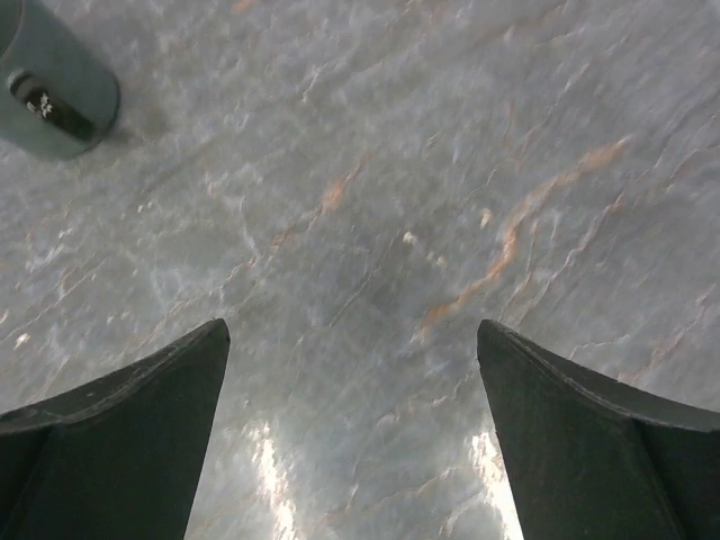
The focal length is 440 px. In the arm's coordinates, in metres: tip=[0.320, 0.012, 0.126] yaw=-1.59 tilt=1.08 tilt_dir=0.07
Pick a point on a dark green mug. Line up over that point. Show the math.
Dark green mug: at (59, 95)
Where the gripper would land: (385, 345)
Gap right in the picture ≈ -0.190 m
Gap up in the picture ≈ 0.148 m
Picture right, in the arm's axes = (cos(yaw), sin(yaw)) = (cos(-1.59), sin(-1.59)) = (-0.019, -1.000)
Picture up, in the arm's axes = (-sin(yaw), cos(yaw)) = (1.000, -0.019)
Move = gap right × picture right + gap up × picture up = -0.190 × (-0.019, -1.000) + 0.148 × (1.000, -0.019) = (0.152, 0.187) m
Goal = tip + move = (0.320, 0.012) + (0.152, 0.187) = (0.472, 0.199) m
Distance to move = √(0.152² + 0.187²) = 0.241 m
Already lined up (within 0.02 m)? 0.241 ≥ 0.02, so no
